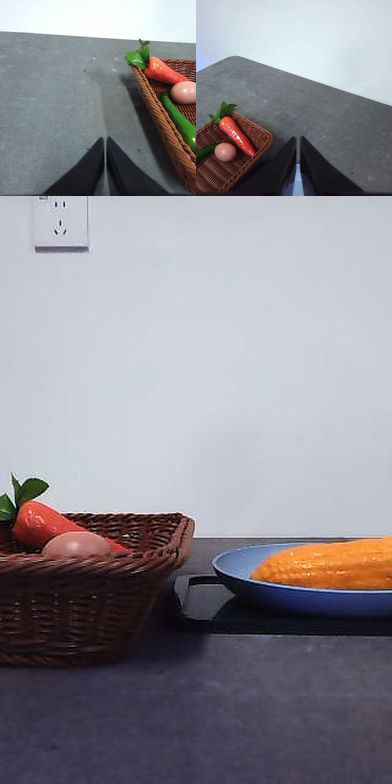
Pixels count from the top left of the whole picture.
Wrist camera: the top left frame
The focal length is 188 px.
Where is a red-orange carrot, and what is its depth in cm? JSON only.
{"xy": [164, 71], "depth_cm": 37.4}
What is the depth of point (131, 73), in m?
0.497
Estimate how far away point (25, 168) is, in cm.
23.8
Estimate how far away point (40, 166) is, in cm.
24.2
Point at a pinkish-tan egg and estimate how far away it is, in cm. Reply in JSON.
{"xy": [185, 93], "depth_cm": 34.6}
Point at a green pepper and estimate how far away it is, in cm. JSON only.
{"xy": [183, 124], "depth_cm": 27.0}
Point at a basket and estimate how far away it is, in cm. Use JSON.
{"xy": [164, 133], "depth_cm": 23.0}
